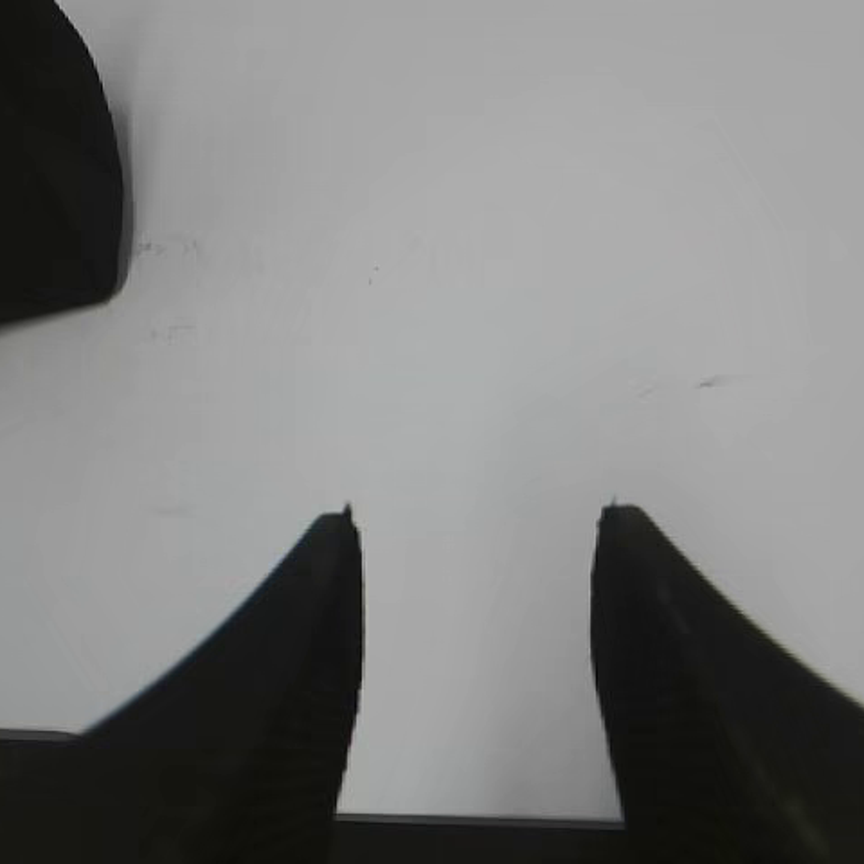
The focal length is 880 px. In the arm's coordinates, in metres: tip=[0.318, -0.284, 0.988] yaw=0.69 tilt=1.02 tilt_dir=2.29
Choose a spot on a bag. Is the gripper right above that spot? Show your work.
Bag: pixel (13, 157)
Where the gripper would land: (503, 828)
Error right in the image ≈ -0.187 m
Error up in the image ≈ 0.235 m
Image right, in the arm's axes = (cos(yaw), sin(yaw)) = (cos(0.69), sin(0.69)) = (0.771, 0.637)
Image up, in the arm's axes = (-sin(yaw), cos(yaw)) = (-0.637, 0.771)
Move = error right × image right + error up × image up = -0.187 × (0.771, 0.637) + 0.235 × (-0.637, 0.771) = (-0.294, 0.062) m
New position = tip + move = (0.318, -0.284) + (-0.294, 0.062) = (0.024, -0.222) m
Distance to move = √((-0.294)² + 0.062²) = 0.300 m
Lined up (within 0.02 m)? 0.300 ≥ 0.02, so no
